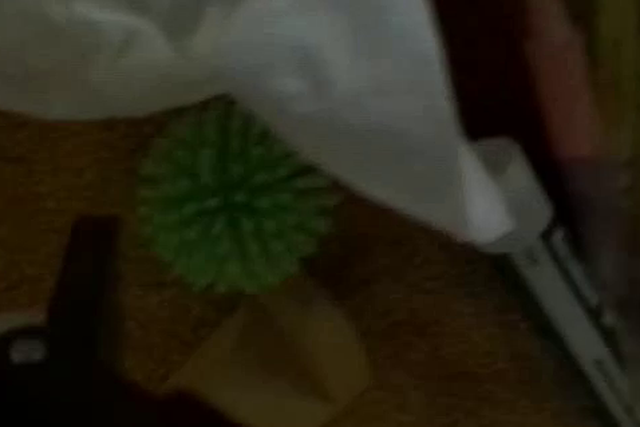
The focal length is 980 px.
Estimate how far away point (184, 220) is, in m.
0.19
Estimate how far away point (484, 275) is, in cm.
21.0
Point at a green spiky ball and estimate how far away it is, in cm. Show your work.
Position in the image: (237, 204)
Opposite edges: (154, 143), (299, 268)
Size in the image = √((299 - 154)² + (268 - 143)²) = 191 px
Real size ≈ 3.7 cm
Distance = focal length · real size / size in the image = 980 · 3.7 / 191 = 19.0 cm
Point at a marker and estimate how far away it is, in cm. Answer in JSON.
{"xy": [536, 248], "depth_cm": 19.9}
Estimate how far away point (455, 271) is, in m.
0.21
